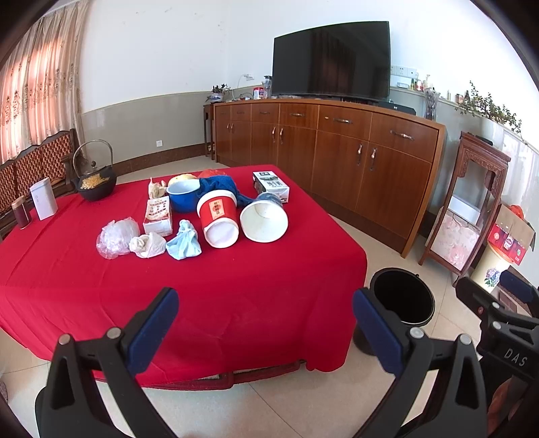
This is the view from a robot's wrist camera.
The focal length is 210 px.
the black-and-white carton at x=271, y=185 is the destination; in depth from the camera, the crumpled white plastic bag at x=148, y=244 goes farther
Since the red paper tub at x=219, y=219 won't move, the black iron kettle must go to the right in the image to meet it.
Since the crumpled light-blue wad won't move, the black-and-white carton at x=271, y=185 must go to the left in the image to meet it.
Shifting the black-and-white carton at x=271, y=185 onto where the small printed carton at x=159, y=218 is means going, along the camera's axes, 0.207 metres to the left, 0.076 metres down and 0.104 metres back.
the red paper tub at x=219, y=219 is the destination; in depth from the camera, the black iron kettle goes closer
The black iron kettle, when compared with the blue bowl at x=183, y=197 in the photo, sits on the left.
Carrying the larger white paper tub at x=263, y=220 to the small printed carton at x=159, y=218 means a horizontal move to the left in the frame.
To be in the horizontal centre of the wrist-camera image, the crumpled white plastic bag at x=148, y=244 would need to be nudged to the right.
